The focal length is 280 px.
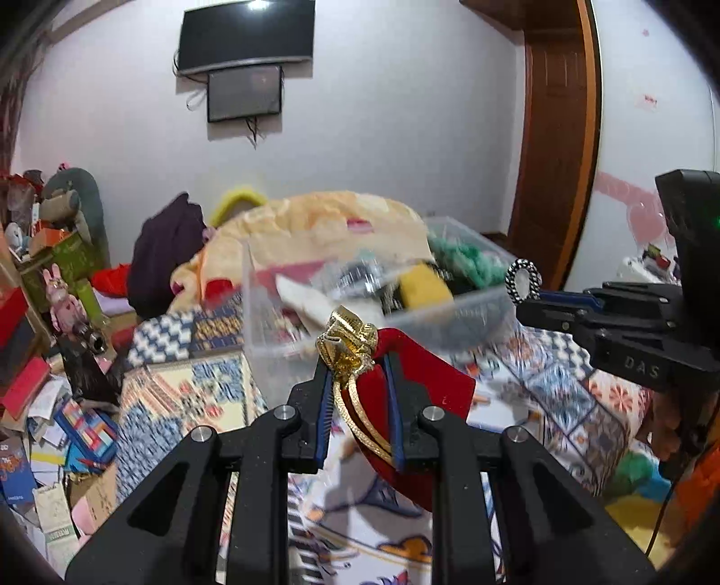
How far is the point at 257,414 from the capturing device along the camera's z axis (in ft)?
0.627

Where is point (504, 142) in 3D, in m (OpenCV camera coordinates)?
(1.202, -1.239, 1.847)

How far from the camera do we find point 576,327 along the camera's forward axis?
0.397ft

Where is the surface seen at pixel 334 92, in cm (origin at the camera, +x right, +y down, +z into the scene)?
(-15.0, -112.6, 127.7)

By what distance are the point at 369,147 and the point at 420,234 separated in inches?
56.84

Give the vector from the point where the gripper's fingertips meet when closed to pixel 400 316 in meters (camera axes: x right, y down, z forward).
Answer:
(0.026, -0.018, 0.049)

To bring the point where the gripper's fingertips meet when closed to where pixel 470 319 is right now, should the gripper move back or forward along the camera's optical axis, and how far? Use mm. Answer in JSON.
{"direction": "forward", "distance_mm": 79}

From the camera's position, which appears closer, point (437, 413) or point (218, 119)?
point (437, 413)

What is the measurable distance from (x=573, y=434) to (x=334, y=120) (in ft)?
5.486

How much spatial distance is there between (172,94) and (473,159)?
6.828 ft

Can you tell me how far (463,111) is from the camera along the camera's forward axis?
1.593m

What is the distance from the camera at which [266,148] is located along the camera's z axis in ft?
4.339

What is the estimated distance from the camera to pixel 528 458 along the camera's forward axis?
5.3 cm

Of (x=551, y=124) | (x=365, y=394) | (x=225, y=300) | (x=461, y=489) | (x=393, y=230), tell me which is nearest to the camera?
(x=461, y=489)

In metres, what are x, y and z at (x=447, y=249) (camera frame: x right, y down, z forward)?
(0.091, -0.043, 0.279)

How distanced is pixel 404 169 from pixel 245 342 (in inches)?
70.46

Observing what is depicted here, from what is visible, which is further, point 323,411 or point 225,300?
point 225,300

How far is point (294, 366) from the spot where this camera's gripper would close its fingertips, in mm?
53

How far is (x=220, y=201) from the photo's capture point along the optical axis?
1.372 m

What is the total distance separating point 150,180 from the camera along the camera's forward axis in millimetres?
1119

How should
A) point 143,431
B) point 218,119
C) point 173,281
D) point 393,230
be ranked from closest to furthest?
point 143,431 → point 393,230 → point 173,281 → point 218,119

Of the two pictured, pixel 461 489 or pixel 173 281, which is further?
pixel 173 281

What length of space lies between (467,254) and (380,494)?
230 millimetres

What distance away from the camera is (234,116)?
3.609 feet

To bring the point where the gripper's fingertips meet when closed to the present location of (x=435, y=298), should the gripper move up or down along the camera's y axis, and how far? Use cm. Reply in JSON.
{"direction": "up", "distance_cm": 2.8}

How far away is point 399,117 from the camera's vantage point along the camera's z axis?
1.491m

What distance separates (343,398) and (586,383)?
0.887ft
